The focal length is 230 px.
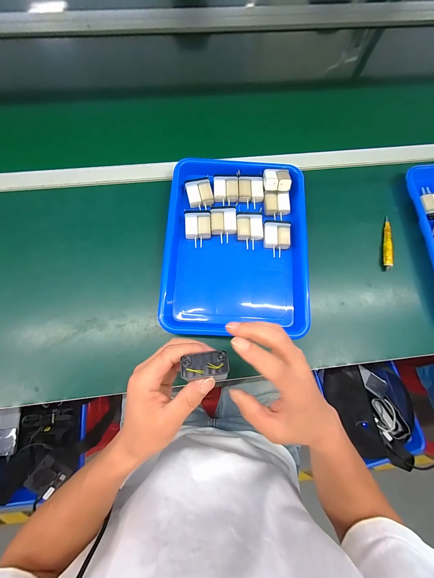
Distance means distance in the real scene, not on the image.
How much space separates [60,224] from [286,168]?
0.450 metres

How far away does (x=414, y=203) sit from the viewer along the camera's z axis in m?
0.456

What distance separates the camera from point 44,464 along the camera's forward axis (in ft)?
1.663

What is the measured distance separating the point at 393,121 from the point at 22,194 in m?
1.268

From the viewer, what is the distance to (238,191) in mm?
432

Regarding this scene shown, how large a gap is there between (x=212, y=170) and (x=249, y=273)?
0.212 m

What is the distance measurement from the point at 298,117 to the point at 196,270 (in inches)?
45.06

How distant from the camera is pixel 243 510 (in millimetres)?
293

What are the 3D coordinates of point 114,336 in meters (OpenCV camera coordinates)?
(-0.177, 0.083, 0.397)

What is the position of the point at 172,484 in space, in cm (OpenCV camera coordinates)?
(-6.1, 27.0, 31.5)

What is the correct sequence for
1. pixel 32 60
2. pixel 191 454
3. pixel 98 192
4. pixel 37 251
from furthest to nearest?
pixel 32 60, pixel 98 192, pixel 37 251, pixel 191 454

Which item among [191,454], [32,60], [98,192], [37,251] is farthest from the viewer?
[32,60]

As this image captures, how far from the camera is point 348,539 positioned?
0.281 metres

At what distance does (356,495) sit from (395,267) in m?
0.382

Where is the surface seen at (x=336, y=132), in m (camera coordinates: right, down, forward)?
(0.555, -0.732, 1.068)

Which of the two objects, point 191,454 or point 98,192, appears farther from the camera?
point 98,192

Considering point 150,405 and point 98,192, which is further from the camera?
point 98,192

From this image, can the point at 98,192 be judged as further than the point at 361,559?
Yes

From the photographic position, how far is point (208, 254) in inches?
16.40

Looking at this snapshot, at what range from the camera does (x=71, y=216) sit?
0.451m

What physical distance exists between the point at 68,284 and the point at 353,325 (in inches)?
20.63

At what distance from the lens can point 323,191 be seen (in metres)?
0.496

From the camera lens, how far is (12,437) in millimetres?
554
